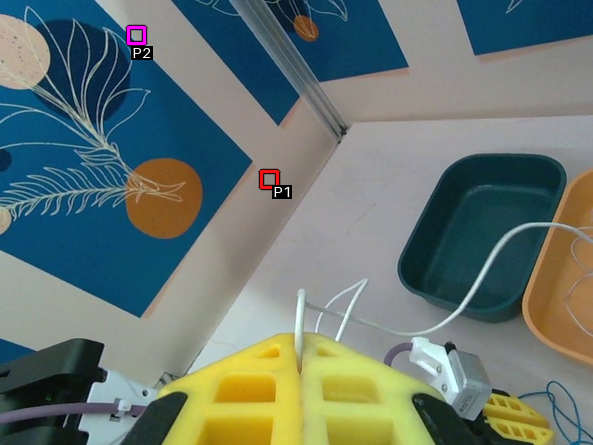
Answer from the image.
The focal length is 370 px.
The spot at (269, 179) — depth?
87.6 centimetres.

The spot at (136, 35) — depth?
64.0 centimetres.

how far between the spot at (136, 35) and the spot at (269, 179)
39.4 centimetres.

